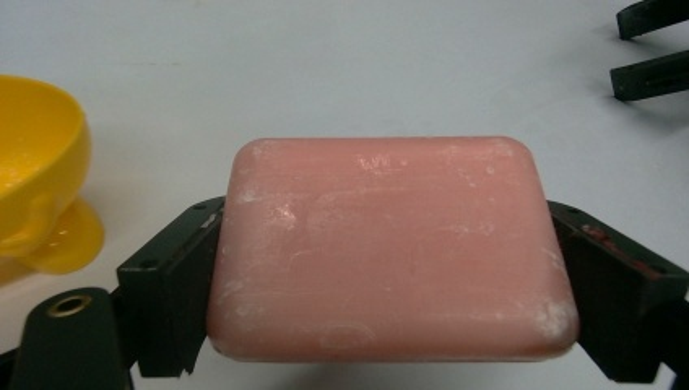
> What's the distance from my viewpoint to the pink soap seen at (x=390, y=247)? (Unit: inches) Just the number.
2.8
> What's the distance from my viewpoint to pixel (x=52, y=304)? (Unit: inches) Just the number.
2.4
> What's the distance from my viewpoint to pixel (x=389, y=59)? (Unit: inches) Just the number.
9.4
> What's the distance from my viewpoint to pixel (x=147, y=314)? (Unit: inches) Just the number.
2.5
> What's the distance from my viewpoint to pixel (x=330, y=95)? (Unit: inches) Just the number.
8.5
